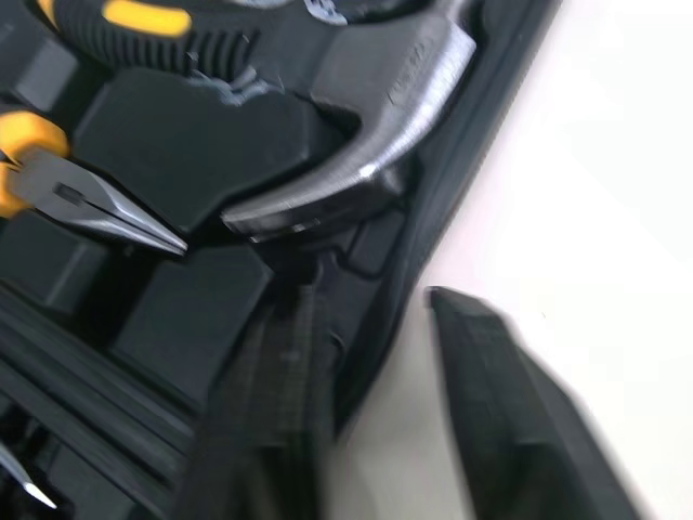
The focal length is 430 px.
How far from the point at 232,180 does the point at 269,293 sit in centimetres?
3.0

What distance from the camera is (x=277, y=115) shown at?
0.107m

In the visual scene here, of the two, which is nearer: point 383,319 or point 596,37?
point 383,319

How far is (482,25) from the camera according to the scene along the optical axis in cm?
10.4

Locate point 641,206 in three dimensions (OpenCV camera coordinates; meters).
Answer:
(0.072, -0.014, 0.103)

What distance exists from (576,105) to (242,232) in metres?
0.094

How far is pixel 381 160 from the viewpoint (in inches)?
3.63

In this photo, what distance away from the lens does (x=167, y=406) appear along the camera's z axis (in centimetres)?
9.8

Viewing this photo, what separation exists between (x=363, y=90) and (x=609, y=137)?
0.213 ft

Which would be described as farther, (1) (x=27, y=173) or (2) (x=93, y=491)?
(1) (x=27, y=173)

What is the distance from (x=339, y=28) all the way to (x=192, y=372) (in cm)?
9.4

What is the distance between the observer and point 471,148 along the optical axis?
10.0 cm

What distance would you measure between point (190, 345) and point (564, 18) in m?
0.135

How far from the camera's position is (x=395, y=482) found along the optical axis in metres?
0.095

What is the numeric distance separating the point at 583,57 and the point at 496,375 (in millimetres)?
98

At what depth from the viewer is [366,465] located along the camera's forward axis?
98 mm

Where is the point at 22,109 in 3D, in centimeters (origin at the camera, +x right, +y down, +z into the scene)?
(-10.4, -4.9, 13.6)

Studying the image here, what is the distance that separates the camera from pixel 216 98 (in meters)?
0.114

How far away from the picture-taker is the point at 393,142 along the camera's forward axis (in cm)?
9.3

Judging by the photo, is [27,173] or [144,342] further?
[27,173]

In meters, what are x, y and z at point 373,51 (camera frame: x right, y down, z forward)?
(0.007, -0.052, 0.103)
